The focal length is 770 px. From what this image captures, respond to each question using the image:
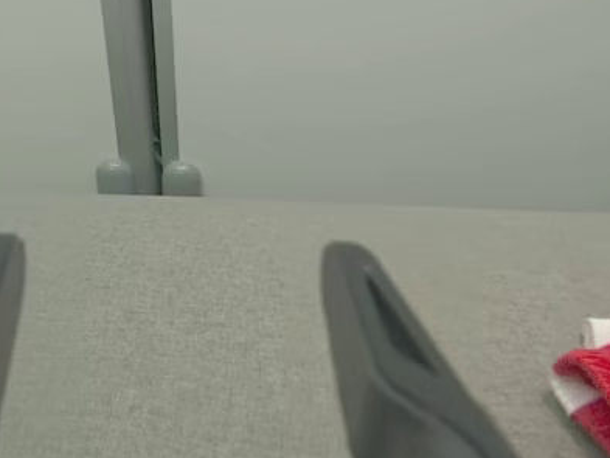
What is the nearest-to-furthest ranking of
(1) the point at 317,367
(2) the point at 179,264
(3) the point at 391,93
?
(1) the point at 317,367 < (2) the point at 179,264 < (3) the point at 391,93

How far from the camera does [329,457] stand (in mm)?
272

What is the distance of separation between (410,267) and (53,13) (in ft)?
1.492

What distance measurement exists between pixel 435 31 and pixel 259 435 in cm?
47.1

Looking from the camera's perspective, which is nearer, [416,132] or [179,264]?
[179,264]

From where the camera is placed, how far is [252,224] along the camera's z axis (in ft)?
1.388

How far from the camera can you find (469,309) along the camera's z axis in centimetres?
35.5

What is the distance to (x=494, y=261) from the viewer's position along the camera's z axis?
15.62 inches

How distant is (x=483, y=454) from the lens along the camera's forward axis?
0.078 metres

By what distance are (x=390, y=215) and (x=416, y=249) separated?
4.2 cm

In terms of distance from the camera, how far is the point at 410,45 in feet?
2.199

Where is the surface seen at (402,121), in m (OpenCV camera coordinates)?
(0.085, -0.098, 0.708)

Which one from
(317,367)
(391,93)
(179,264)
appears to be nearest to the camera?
(317,367)

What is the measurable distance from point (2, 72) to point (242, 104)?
0.238m

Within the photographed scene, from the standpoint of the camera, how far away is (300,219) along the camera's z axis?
43.4cm

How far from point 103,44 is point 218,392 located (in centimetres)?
48.0

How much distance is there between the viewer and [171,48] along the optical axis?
2.239 ft

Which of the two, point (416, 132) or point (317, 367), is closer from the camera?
point (317, 367)

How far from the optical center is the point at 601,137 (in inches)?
27.74

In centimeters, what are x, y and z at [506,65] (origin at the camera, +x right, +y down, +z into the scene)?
(16.7, -13.9, 67.5)

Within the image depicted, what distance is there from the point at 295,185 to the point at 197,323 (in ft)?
1.396

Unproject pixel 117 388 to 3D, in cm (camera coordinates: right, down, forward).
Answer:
(-7.5, 6.3, 29.3)
